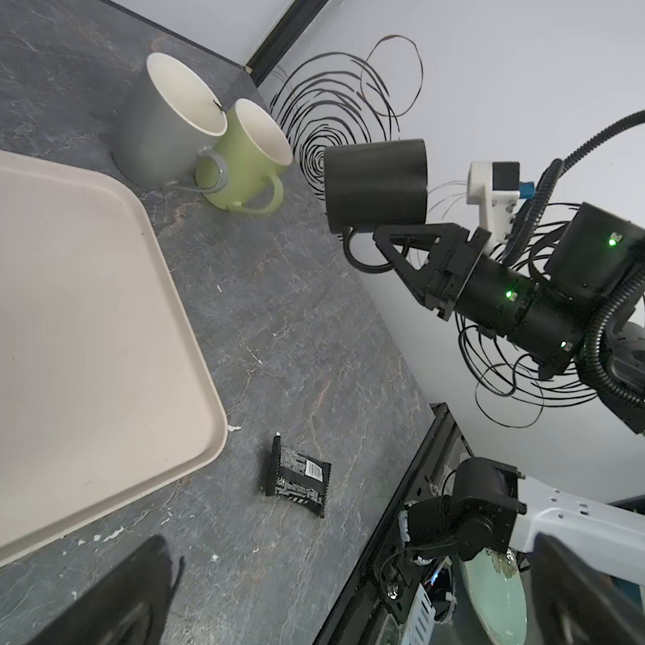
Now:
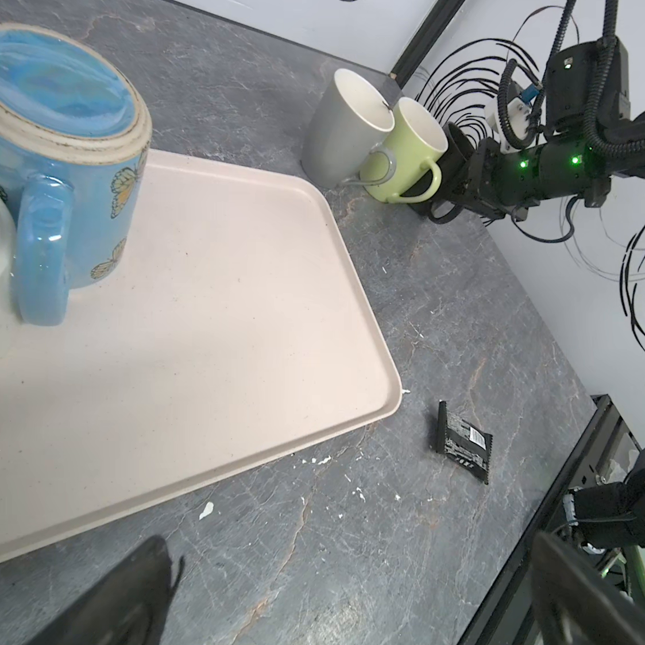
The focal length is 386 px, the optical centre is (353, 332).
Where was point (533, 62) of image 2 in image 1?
[384, 87]
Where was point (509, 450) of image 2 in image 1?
[349, 474]
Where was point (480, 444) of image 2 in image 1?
[316, 476]
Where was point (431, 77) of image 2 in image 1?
[289, 80]
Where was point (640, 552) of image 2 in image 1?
[462, 562]
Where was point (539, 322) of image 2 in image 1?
[387, 338]
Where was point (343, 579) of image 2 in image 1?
out of view
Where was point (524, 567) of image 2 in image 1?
[359, 595]
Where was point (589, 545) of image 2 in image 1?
[419, 558]
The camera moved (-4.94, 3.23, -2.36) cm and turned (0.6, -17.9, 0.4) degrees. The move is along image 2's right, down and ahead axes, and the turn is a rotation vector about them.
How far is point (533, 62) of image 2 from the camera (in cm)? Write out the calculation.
Match in image 1: (384, 87)
Lens distortion: small, but non-square pixels can throw off triangulation
Depth ≈ 67.1 cm
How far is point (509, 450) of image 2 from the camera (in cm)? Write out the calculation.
Match in image 1: (349, 474)
Lens distortion: small, but non-square pixels can throw off triangulation
Depth ≈ 46.9 cm
